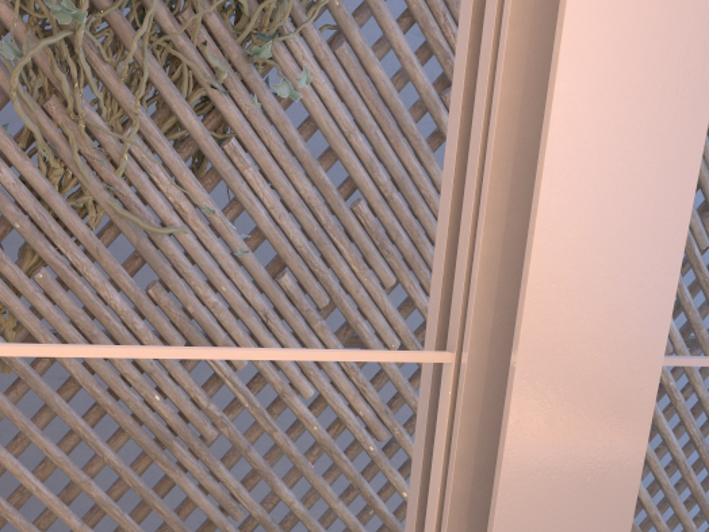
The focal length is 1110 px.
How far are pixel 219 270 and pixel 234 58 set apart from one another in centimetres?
40

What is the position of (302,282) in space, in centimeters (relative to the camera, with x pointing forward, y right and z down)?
(264, -12, 4)

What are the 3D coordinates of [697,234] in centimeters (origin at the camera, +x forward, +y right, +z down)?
(324, 91, -6)

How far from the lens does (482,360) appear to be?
40.7 inches

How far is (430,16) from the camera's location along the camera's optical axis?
275 centimetres

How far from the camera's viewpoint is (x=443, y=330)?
3.54 feet

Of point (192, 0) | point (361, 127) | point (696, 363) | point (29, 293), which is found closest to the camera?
point (696, 363)

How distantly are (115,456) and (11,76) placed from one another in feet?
2.43

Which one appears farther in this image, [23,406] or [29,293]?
[23,406]

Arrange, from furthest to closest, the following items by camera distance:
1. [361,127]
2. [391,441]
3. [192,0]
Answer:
[391,441] → [361,127] → [192,0]

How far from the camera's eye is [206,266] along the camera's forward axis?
2.51 meters

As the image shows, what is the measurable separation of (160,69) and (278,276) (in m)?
0.47

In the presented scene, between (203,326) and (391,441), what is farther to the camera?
(391,441)

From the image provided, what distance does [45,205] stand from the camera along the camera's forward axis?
235cm

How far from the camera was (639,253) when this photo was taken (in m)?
0.99

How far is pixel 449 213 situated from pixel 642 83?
19cm

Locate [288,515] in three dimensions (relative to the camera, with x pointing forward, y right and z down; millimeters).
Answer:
(2743, -158, 585)

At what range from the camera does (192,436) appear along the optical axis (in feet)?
8.26

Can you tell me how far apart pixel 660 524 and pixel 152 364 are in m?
1.68

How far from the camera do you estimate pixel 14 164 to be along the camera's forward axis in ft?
7.55

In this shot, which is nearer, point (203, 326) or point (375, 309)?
point (203, 326)

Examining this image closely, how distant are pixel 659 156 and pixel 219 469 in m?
1.73

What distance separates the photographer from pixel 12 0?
90.6 inches
